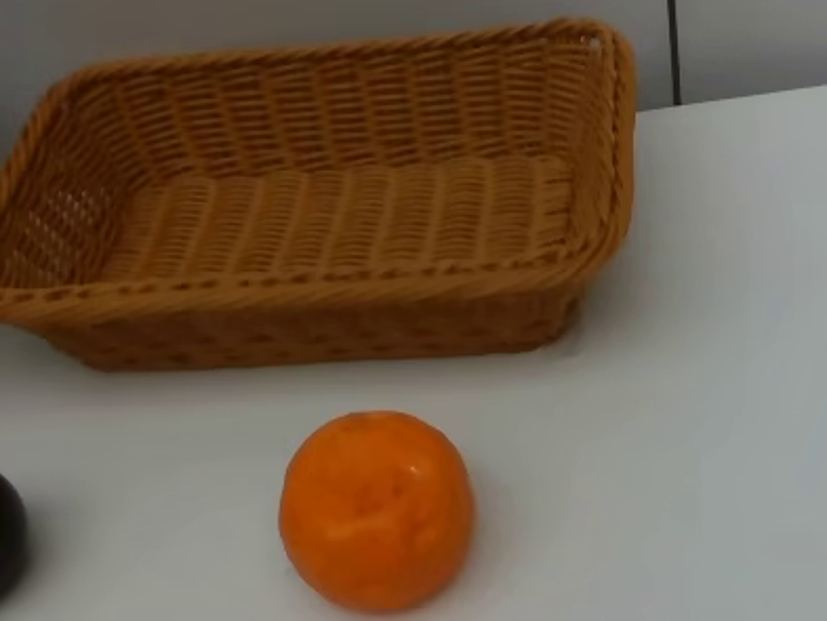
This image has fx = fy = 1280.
For a two-finger grasp, how wide is the orange at pixel [375, 504]? [cm] Leave out the unit.
=> 6.8
Which object lies further away from the lens, the light orange-tan basket or the orange at pixel [375, 504]?
=> light orange-tan basket
